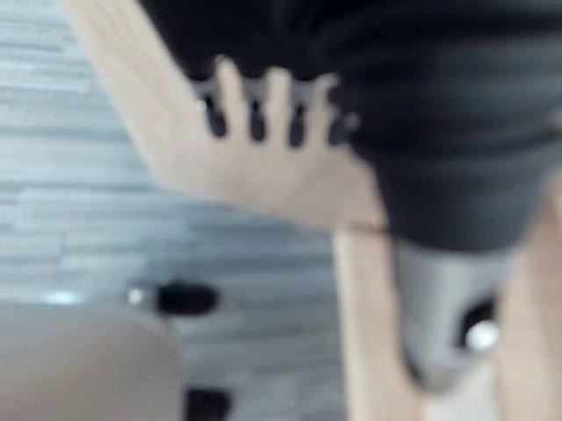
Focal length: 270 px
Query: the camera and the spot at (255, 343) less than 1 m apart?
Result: Yes
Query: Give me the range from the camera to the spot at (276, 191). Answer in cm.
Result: About 41.7 cm.
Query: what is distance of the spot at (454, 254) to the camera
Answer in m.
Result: It's roughly 0.091 m from the lens.
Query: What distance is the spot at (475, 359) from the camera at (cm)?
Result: 13.1 cm or so.
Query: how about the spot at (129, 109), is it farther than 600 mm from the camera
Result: No
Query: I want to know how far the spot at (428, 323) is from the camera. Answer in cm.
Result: I'd estimate 11.9 cm.
